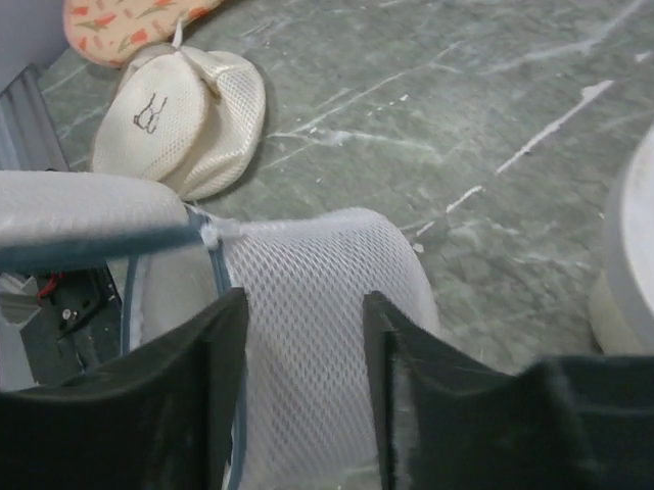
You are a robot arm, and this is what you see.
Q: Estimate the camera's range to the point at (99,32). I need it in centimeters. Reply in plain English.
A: The distance from the camera to the point at (99,32) is 49.9 cm.
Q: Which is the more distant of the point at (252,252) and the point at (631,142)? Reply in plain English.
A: Looking at the point at (252,252) and the point at (631,142), the one further back is the point at (631,142).
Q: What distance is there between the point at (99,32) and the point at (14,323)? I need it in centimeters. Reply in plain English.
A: The 3D distance between the point at (99,32) and the point at (14,323) comes to 33.9 cm.
